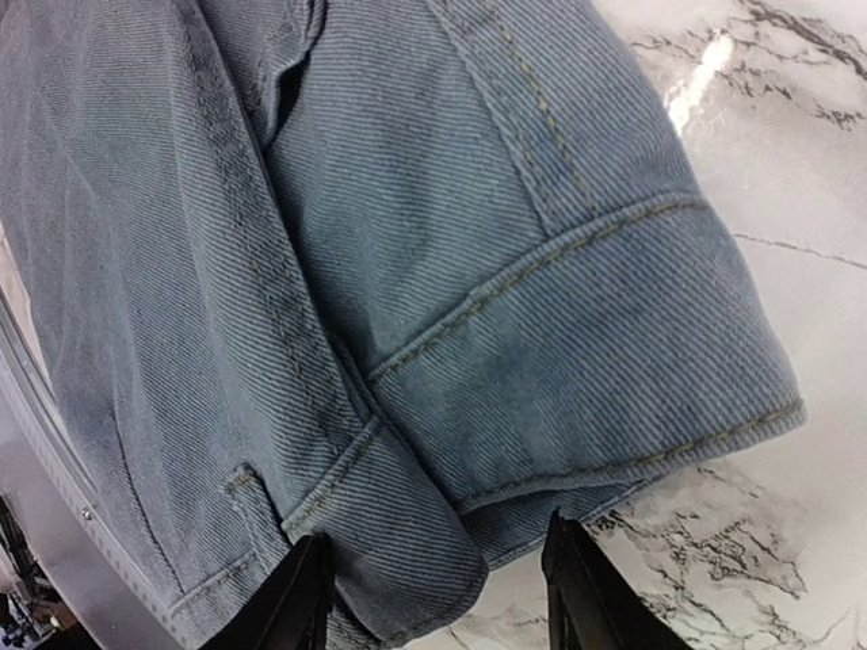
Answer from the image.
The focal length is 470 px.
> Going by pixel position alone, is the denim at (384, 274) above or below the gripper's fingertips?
above
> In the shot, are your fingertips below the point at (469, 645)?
no
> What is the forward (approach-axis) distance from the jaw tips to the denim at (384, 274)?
about 3.3 cm
